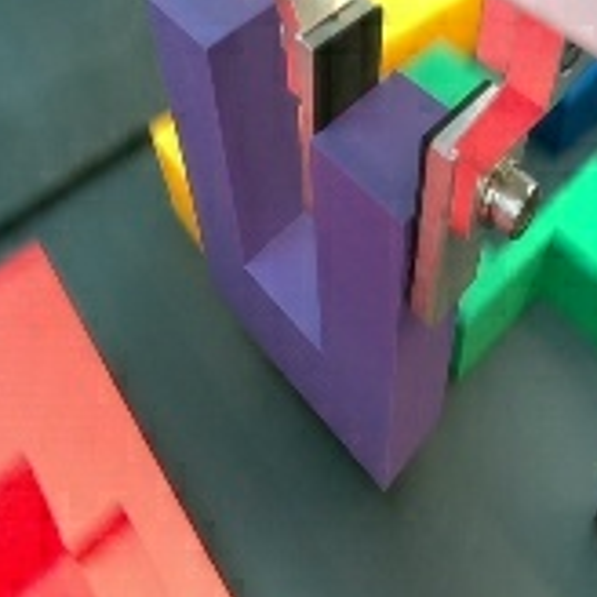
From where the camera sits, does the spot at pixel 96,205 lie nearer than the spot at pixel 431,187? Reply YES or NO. NO.
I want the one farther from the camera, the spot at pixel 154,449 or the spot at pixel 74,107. The spot at pixel 74,107.
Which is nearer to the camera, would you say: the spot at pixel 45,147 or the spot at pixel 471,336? The spot at pixel 471,336.
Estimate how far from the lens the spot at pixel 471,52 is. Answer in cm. Approx. 35.5 centimetres.
